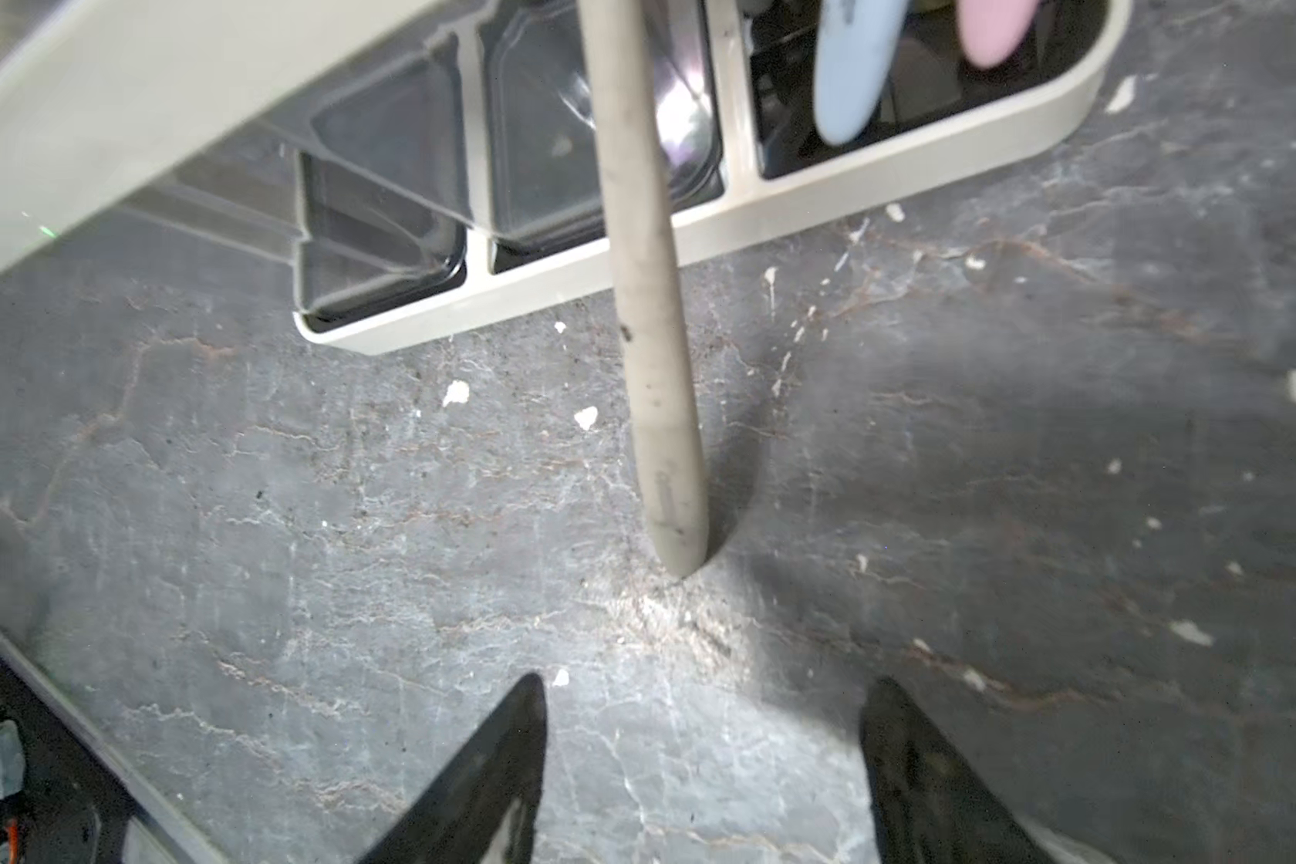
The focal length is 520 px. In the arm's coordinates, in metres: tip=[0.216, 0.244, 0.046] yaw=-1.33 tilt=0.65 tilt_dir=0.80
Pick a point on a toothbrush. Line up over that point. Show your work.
Toothbrush: at (856, 84)
Going straight down, the gripper lands at: (772, 630)
Error right in the picture ≈ 0.027 m
Error up in the picture ≈ 0.102 m
Picture right, in the arm's axes = (cos(yaw), sin(yaw)) = (cos(-1.33), sin(-1.33)) = (0.238, -0.971)
Picture up, in the arm's axes = (-sin(yaw), cos(yaw)) = (0.971, 0.238)
Move = error right × picture right + error up × picture up = 0.027 × (0.238, -0.971) + 0.102 × (0.971, 0.238) = (0.105, -0.002) m
Goal = tip + move = (0.216, 0.244) + (0.105, -0.002) = (0.321, 0.242) m
Distance to move = √(0.105² + (-0.002)²) = 0.105 m
Already lined up (within 0.02 m)? 0.105 ≥ 0.02, so no
